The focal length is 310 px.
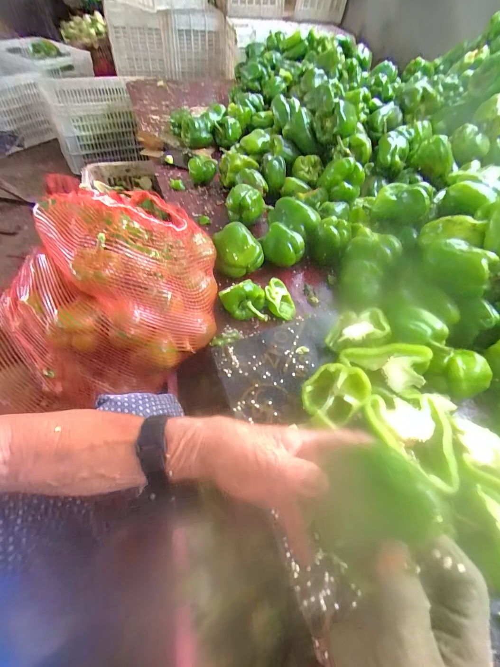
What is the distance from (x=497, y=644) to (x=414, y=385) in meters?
0.25

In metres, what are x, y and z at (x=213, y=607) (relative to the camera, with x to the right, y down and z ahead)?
(-0.044, 0.326, 0.368)

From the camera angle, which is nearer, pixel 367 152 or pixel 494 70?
pixel 367 152

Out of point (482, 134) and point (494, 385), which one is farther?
point (482, 134)

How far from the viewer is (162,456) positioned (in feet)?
0.89

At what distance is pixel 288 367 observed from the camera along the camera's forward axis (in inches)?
18.18

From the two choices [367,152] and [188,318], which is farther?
[367,152]

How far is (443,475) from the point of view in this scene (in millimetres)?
328

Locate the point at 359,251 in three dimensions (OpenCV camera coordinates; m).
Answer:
(0.207, -0.155, 0.584)

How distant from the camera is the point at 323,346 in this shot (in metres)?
0.51

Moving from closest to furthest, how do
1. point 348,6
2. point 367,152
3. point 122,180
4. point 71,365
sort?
1. point 71,365
2. point 367,152
3. point 122,180
4. point 348,6

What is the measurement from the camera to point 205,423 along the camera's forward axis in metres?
0.28

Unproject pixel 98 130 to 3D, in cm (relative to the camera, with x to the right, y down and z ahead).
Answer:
(-71.4, -95.8, 145.6)

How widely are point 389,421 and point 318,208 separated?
0.47 meters

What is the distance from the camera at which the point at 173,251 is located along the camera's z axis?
1.524ft

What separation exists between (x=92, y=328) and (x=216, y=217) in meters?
0.45

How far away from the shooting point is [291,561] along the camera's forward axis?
317 mm

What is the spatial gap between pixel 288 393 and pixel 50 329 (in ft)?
1.08

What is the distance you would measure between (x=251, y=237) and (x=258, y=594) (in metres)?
0.53

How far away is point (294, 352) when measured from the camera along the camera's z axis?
0.48 metres

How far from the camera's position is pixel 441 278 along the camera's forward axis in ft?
1.59

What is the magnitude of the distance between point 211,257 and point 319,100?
1.774ft

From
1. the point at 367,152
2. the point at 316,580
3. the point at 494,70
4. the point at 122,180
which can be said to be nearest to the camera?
the point at 316,580
